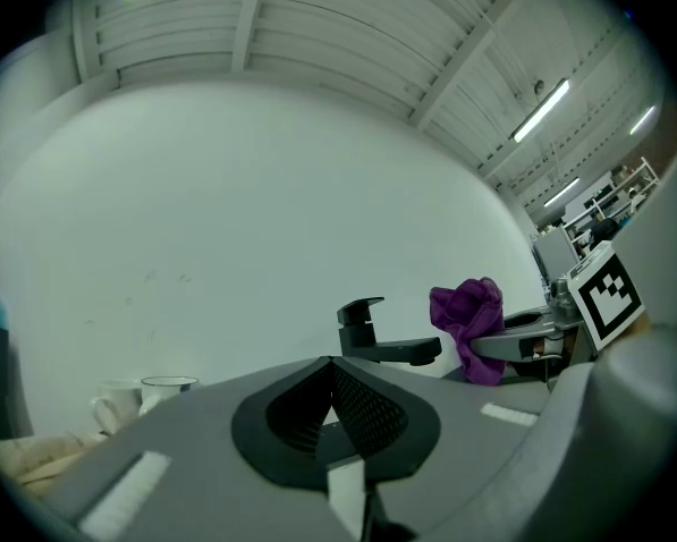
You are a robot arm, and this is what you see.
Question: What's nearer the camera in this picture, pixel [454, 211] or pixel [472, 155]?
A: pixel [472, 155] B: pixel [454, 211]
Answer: B

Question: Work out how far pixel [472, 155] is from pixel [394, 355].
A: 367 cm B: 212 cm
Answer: A

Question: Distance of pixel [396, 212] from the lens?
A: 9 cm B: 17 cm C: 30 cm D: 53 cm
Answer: D

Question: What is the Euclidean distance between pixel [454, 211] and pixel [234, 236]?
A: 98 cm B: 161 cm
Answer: A

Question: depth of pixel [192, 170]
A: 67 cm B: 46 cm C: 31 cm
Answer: C

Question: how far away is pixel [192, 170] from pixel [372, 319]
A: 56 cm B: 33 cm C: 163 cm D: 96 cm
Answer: A

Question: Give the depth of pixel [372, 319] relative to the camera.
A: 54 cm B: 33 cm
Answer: B

